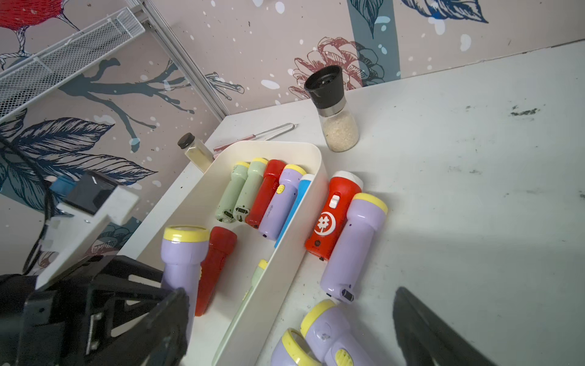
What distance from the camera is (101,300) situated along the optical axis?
0.531 feet

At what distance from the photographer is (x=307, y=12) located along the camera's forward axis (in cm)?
46.7

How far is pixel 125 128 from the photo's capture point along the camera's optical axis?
1.947 feet

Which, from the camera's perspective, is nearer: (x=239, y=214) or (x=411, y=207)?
(x=411, y=207)

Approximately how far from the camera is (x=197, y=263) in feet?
0.70

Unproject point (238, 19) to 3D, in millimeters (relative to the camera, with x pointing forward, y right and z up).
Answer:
(543, -139, 398)

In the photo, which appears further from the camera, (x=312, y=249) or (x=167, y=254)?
(x=312, y=249)

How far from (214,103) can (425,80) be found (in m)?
0.69

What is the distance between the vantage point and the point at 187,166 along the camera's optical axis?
2.194 feet

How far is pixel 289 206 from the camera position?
0.33 m

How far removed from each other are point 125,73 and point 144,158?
0.23 m

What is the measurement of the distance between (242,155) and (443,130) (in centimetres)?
36.4

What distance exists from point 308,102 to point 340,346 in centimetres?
51.1

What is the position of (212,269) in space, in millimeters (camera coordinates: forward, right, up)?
(318, -122, -128)

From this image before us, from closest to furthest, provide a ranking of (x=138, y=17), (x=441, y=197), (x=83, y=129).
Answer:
(x=441, y=197), (x=83, y=129), (x=138, y=17)

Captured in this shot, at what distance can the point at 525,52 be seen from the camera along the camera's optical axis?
1.194ft

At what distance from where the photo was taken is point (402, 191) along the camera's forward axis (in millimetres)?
291

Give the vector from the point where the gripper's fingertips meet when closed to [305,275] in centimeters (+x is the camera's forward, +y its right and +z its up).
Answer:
(18.5, 1.9, -7.0)

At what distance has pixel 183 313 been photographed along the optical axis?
0.09 metres

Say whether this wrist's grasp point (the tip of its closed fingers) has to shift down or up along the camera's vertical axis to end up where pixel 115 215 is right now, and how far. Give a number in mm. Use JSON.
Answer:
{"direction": "up", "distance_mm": 21}

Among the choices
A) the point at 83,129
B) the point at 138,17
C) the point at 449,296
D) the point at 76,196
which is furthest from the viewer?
the point at 138,17

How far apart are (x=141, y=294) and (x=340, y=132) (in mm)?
331

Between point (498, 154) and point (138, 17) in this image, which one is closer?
point (498, 154)

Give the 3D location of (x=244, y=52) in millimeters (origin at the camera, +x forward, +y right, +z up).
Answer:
(607, -138, 354)

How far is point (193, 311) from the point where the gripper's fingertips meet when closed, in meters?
0.17

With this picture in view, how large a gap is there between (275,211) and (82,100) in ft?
1.95

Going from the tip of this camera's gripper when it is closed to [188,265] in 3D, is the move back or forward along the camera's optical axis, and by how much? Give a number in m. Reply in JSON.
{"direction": "forward", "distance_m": 0.111}
